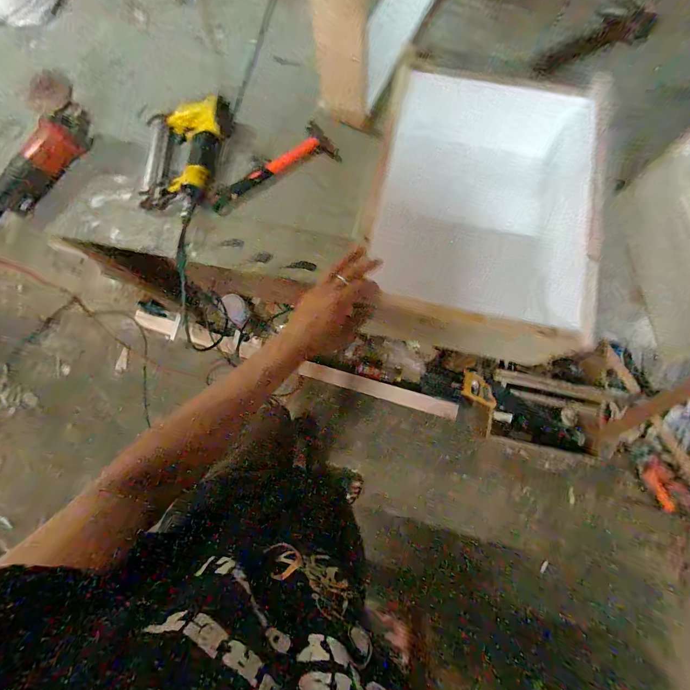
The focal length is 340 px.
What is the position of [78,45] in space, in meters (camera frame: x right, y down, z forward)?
(-0.570, -0.641, 0.727)

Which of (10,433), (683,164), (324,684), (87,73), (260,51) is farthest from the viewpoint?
(10,433)

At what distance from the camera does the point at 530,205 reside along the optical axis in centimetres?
68.1

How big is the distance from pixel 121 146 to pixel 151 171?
138 mm

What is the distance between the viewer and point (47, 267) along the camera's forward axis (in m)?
1.590

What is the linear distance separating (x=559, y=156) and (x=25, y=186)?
102.5 cm

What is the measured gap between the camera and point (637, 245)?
61.3 centimetres

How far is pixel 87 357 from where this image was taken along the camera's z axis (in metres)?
1.448

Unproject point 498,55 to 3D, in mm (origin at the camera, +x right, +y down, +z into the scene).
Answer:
(351, -665, 773)

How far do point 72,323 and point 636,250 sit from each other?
1888mm

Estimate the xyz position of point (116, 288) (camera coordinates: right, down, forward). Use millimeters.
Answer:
(-981, -244, 1453)

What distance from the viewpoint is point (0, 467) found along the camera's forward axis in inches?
52.71

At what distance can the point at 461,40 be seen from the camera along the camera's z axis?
0.789 meters

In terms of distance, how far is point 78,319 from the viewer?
1445 mm

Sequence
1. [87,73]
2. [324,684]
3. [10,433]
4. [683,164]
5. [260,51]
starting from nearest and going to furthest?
[324,684] → [683,164] → [260,51] → [87,73] → [10,433]

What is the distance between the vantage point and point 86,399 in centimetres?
144.3

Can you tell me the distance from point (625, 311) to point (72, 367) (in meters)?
1.867

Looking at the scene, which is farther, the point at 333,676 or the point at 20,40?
the point at 20,40

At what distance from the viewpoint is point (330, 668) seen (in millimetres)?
230

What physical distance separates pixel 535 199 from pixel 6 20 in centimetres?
125.1

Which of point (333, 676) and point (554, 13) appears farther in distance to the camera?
point (554, 13)

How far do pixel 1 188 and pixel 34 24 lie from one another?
50.2cm

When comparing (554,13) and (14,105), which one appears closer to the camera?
(554,13)
